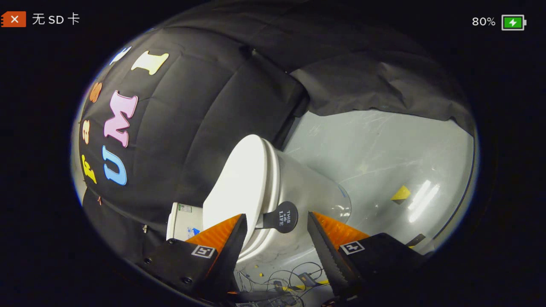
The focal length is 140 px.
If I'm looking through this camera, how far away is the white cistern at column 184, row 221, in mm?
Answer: 404 mm
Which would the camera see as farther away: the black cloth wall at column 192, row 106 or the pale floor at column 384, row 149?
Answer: The black cloth wall
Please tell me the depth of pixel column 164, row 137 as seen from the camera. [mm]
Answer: 573 mm
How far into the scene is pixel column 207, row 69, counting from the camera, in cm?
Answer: 49.5 cm
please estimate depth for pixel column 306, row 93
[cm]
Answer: 80.7 cm
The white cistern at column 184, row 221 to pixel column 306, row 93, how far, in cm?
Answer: 103.9 cm
